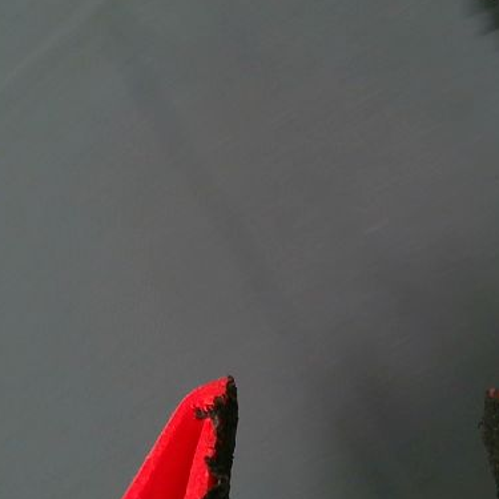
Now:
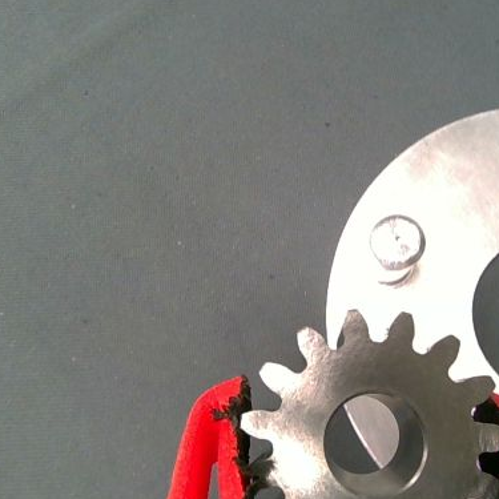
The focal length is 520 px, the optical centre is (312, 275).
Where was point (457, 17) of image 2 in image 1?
out of view
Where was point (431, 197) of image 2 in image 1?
out of view
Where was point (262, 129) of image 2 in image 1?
out of view
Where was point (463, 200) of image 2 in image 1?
out of view
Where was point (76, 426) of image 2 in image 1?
[437, 62]
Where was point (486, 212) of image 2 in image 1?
out of view
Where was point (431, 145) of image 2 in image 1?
out of view
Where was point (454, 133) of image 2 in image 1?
out of view
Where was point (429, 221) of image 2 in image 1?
out of view
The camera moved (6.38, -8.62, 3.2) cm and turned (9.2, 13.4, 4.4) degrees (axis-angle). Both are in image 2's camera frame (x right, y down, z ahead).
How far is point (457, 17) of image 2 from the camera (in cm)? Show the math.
In image 1: out of view, so can't triangulate
Depth by eye ≈ 17.4 cm
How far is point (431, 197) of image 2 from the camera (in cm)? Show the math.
In image 1: out of view, so can't triangulate
Depth by eye ≈ 15.5 cm
